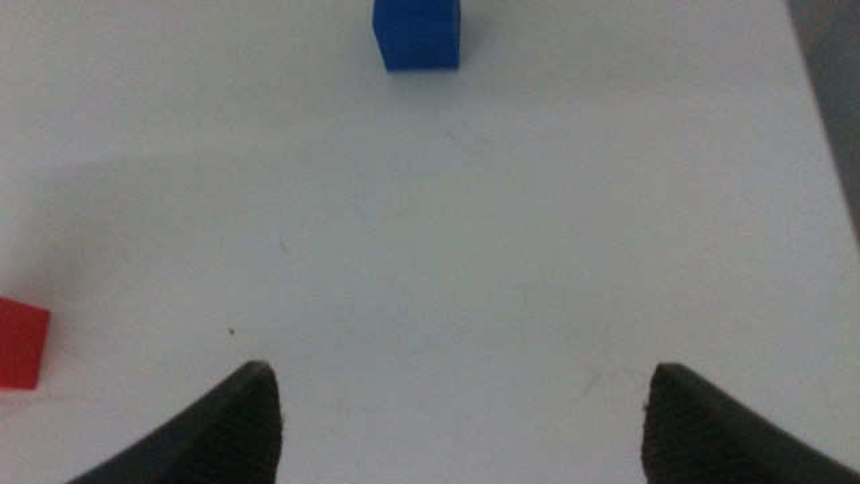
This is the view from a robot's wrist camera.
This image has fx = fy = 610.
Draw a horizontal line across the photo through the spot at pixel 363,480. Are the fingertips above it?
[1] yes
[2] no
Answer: 1
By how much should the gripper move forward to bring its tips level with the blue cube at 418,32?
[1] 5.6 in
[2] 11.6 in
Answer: 2
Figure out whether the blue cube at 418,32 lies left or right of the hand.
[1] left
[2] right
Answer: 1
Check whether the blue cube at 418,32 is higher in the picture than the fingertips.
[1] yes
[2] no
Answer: 1
